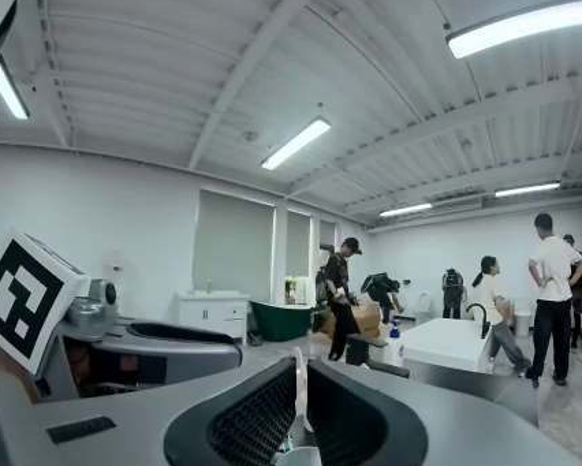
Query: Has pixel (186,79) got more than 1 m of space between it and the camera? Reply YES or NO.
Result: YES.
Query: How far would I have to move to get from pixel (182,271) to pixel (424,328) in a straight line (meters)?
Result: 3.4 m.
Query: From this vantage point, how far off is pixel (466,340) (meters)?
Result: 1.2 m.
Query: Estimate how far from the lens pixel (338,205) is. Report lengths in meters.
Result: 5.0 m.
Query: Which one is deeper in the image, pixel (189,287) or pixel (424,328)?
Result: Pixel (189,287).
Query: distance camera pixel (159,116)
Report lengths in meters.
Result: 2.2 m.
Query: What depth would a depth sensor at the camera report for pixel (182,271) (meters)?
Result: 3.0 m.
